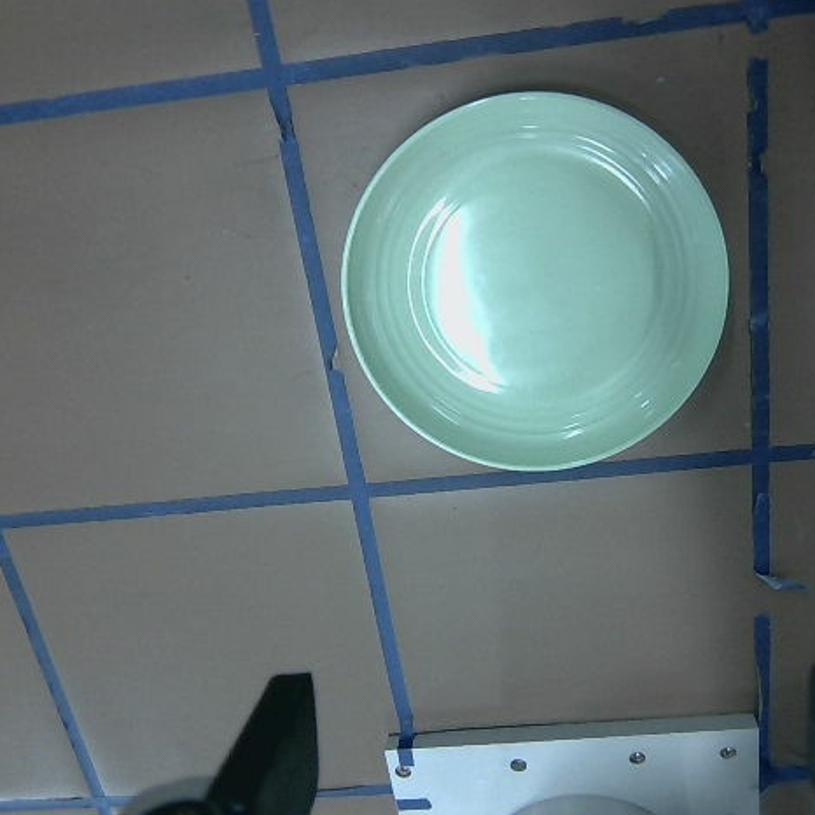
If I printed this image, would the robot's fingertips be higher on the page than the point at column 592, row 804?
yes
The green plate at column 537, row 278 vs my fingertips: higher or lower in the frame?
higher
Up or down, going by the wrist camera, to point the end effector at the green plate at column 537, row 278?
up
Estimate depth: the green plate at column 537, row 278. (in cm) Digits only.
43.8
